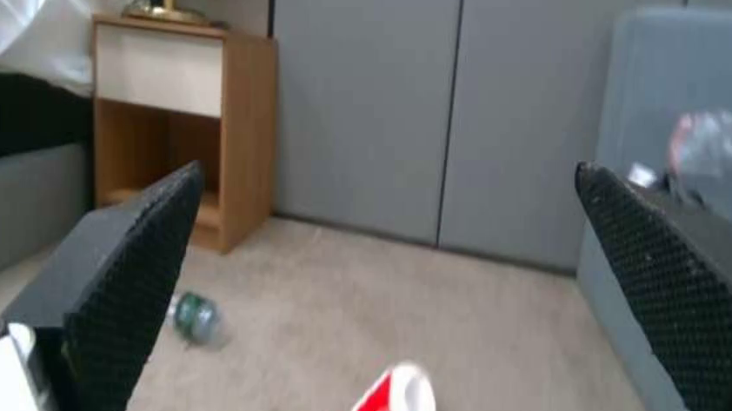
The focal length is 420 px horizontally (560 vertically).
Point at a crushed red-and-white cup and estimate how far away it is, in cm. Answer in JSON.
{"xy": [397, 408], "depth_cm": 63.1}
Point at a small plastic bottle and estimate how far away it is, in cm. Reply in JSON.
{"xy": [192, 313], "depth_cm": 76.6}
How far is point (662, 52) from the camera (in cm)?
92.0
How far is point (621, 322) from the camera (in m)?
0.800
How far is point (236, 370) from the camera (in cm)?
72.4
